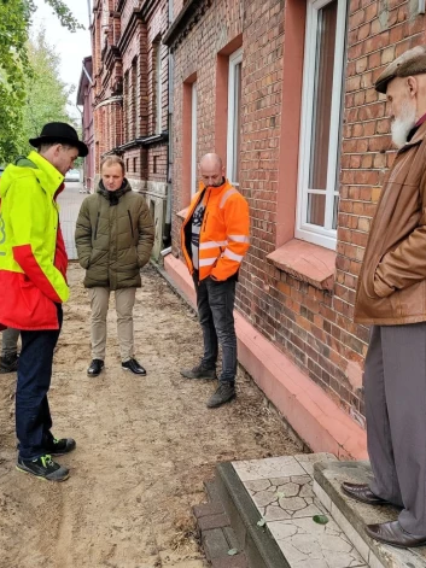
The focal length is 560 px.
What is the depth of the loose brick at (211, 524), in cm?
294.3
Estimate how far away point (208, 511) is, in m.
3.055
